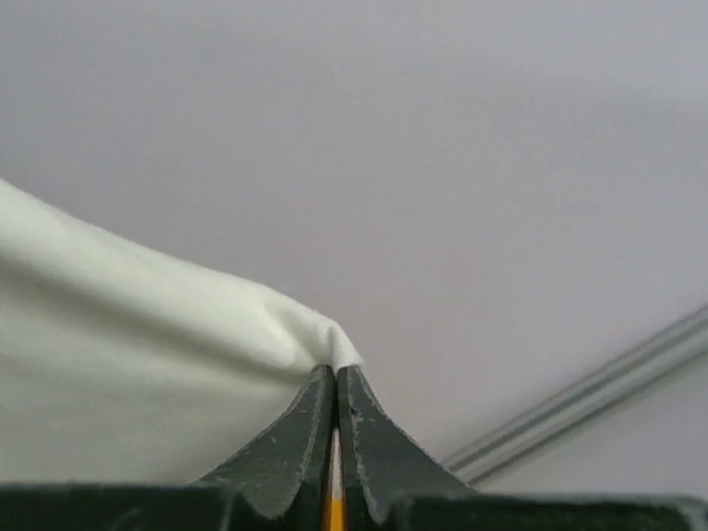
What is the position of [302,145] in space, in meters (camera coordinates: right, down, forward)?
(-0.037, -0.085, 0.414)

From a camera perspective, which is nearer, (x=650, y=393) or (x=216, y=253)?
(x=216, y=253)

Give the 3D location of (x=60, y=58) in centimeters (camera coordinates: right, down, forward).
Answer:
(-18.9, -13.3, 37.0)

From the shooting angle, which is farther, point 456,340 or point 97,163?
point 456,340

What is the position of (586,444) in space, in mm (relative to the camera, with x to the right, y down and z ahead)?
(236, 182, 565)

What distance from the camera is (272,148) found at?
412mm

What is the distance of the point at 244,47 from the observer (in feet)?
1.254

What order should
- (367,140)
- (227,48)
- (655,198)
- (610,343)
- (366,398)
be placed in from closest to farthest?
(366,398)
(227,48)
(367,140)
(655,198)
(610,343)

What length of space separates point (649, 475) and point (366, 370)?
33.4cm

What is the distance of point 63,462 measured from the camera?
1.134ft

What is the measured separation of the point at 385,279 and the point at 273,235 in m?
0.098

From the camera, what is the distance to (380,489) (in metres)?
0.071

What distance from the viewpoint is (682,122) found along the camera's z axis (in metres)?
0.446

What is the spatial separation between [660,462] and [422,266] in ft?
1.149

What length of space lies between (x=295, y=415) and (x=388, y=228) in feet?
1.153

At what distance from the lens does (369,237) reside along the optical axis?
1.478 feet

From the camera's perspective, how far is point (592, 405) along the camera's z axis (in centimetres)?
54.3

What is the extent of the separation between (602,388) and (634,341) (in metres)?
0.053

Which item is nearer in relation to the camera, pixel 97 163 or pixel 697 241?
pixel 97 163

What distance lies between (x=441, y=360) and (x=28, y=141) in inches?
14.49

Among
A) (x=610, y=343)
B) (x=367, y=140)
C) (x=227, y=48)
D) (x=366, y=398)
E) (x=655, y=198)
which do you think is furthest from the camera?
(x=610, y=343)

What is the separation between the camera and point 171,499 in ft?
0.106

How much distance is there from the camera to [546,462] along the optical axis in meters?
0.572
